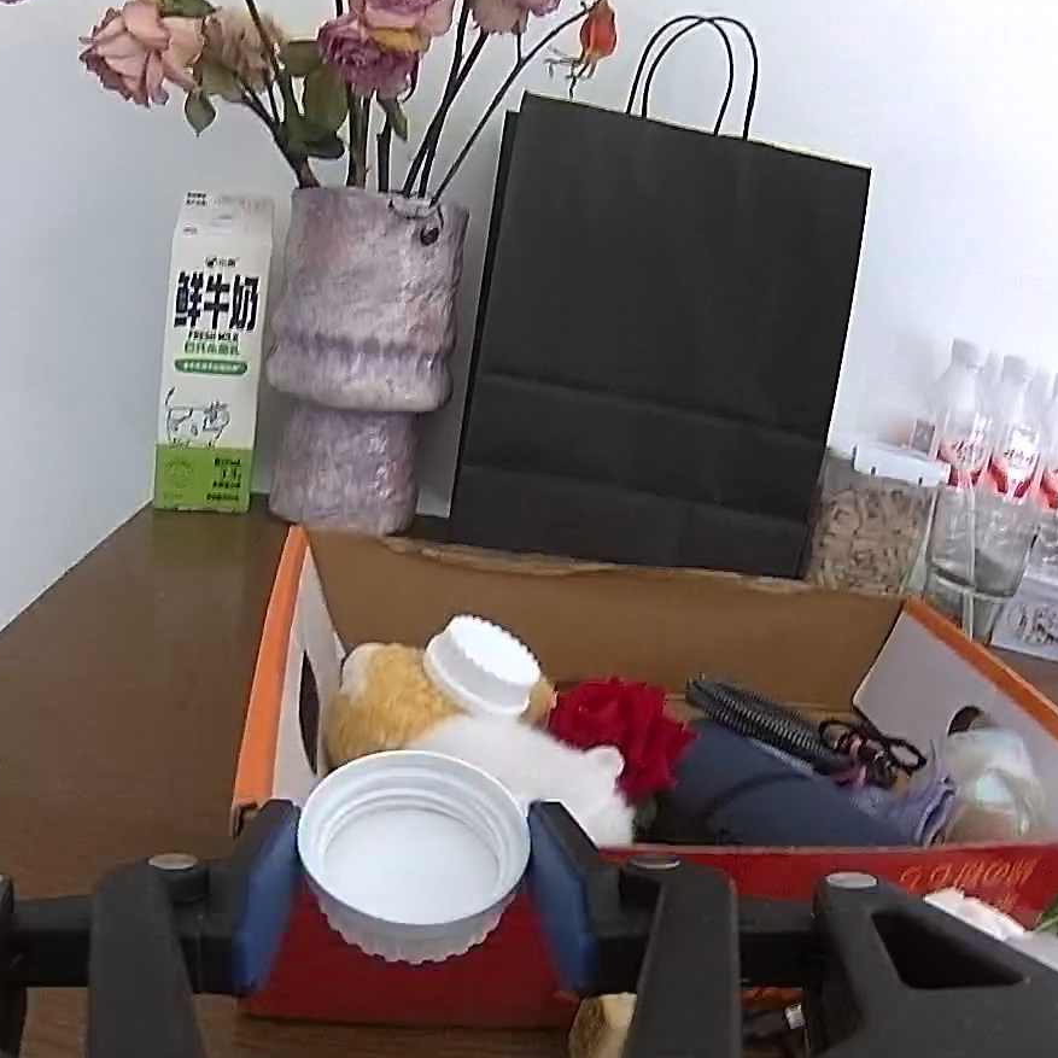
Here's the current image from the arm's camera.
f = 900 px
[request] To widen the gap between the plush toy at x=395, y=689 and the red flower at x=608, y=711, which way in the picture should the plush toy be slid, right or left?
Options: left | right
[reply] left
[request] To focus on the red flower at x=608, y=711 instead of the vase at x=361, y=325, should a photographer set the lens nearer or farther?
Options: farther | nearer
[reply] nearer
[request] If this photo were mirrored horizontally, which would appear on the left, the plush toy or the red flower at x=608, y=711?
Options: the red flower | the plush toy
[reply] the red flower
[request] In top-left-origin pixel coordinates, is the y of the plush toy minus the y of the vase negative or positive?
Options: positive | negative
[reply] positive
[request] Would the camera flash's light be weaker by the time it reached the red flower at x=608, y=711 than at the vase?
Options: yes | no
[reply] no
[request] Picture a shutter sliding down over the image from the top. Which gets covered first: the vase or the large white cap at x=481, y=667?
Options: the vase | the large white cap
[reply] the vase
